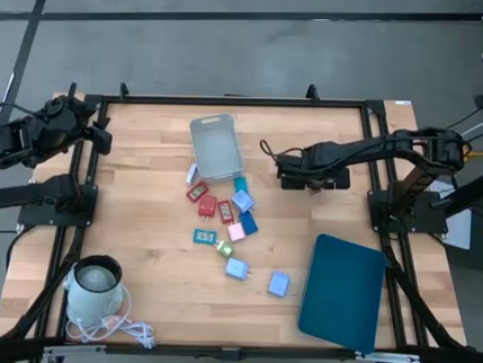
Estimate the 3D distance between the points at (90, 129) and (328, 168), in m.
0.545
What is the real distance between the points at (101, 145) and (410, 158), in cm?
64.3
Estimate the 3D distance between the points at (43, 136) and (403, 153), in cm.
69.6
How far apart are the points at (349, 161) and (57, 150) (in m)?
0.626
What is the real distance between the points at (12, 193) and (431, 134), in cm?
94.0
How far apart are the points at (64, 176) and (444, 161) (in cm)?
87.0
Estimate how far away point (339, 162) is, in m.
0.810
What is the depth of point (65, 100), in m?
0.752
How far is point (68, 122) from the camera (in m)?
0.683
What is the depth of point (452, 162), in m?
0.679
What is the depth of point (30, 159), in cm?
71.9
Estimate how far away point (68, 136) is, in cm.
75.8
